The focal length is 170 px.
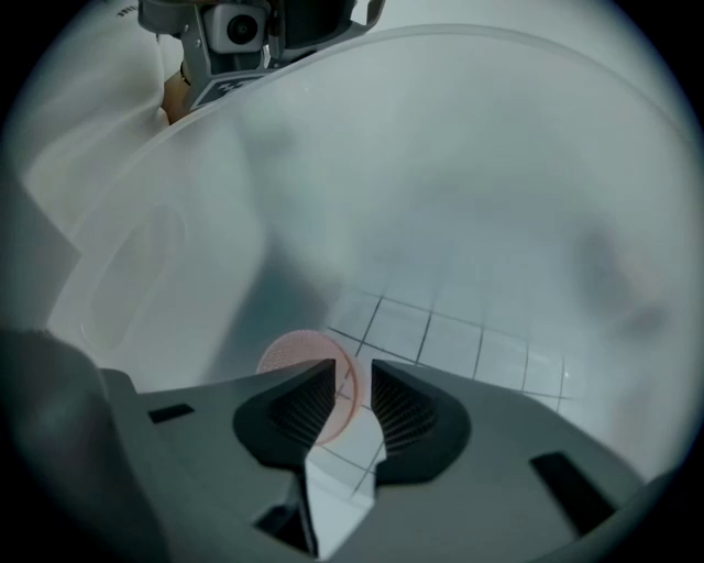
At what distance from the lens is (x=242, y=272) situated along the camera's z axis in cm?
23.7

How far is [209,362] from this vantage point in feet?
0.69

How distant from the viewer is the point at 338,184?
185 mm

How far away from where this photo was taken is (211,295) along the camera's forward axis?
20.6 centimetres

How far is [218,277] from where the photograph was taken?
0.688 ft

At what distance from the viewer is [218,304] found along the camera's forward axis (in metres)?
0.21

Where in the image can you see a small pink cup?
(288,354)

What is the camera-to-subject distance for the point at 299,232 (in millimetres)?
279

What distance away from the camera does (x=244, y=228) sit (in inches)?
8.86
